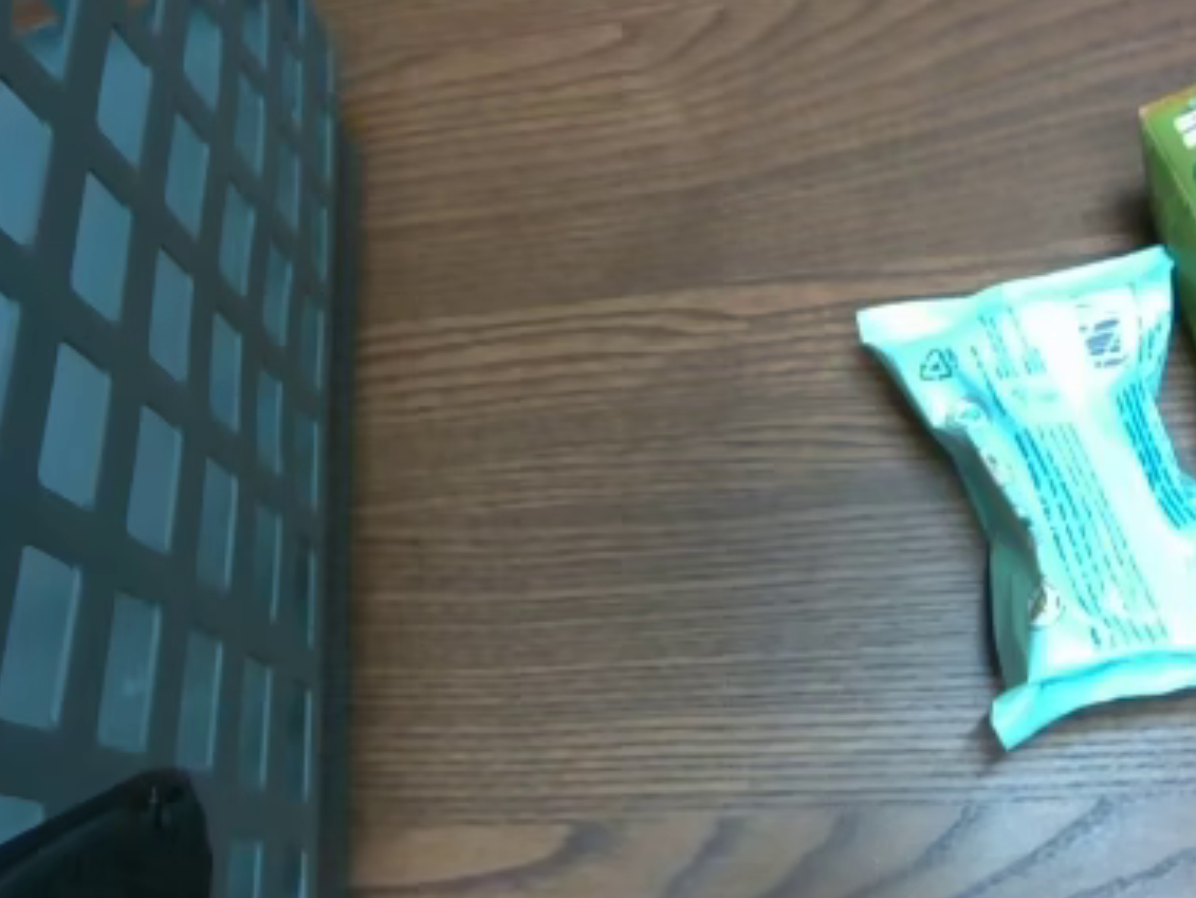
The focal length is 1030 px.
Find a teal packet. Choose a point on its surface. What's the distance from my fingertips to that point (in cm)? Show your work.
Where the fingertips would meet: at (717, 827), depth ≈ 9.5 cm
Teal packet: at (1150, 604), depth ≈ 23.7 cm
Ahead = object depth − fingertip depth = 23.7 − 9.5 = 14.2 cm
Right of the fingertips ≈ 9.9 cm
Down from the fingertips ≈ -0.1 cm
Total distance = √(ahead² + right² + down²) = √(14.2² + 9.9² + (-0.1)²) = 17.3 cm
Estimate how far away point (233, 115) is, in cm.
25.3
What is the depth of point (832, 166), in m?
0.346
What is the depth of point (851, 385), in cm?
31.2
